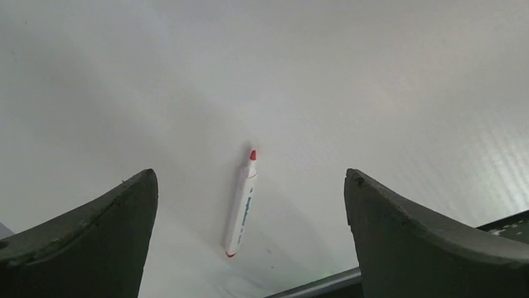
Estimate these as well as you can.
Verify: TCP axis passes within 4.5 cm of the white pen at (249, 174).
no
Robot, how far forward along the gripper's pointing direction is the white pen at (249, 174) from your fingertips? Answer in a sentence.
Along the tool axis, the white pen at (249, 174) sits beyond the tool tip by 0.061 m.
